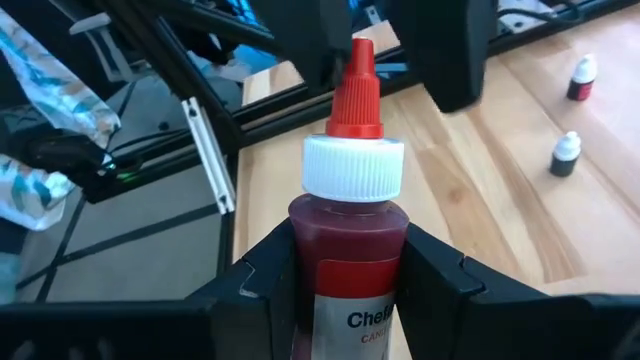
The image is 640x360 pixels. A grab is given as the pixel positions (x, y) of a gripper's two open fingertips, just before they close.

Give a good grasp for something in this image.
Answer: [[550, 95], [610, 74]]

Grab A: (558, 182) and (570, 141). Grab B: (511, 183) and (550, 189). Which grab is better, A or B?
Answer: A

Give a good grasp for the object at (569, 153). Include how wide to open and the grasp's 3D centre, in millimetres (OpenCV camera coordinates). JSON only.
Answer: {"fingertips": [[547, 145], [579, 175]], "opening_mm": 39, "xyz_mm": [217, -17, 287]}

